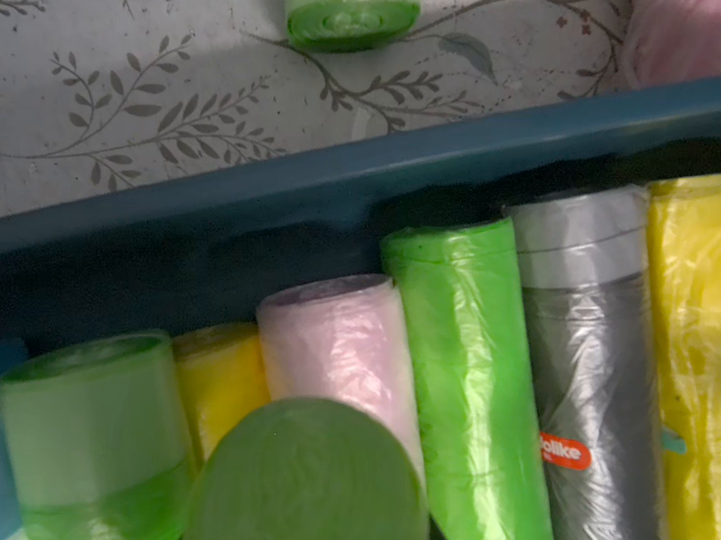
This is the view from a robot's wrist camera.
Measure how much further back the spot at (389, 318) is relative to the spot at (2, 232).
About 4.8 cm
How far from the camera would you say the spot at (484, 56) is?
About 18.9 cm
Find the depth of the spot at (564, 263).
About 16.0 cm
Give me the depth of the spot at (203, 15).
About 16.6 cm
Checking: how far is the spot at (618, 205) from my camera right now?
About 15.7 cm
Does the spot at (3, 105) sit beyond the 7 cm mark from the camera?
Yes
